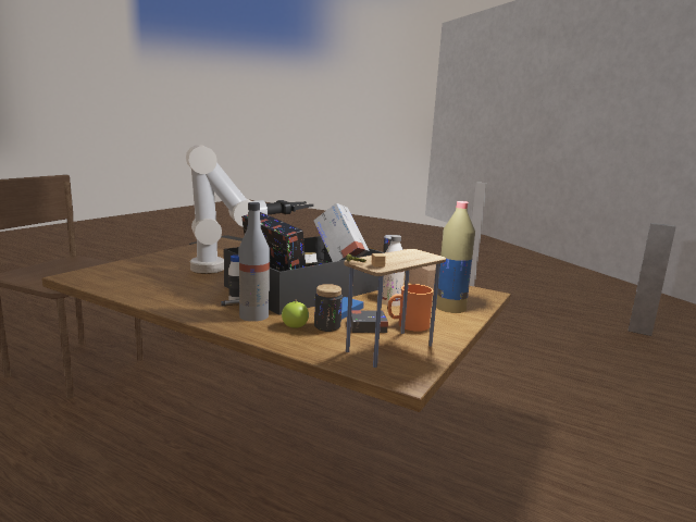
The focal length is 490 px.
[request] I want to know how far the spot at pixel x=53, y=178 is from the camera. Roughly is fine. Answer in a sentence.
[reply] It's roughly 2.2 m from the lens.
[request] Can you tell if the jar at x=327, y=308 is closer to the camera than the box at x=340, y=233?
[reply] yep
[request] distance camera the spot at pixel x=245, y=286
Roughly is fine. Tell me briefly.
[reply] Roughly 1.2 m.
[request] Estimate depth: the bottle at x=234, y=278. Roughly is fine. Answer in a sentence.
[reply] It's about 1.4 m away.
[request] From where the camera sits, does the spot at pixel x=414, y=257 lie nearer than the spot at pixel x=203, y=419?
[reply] yep
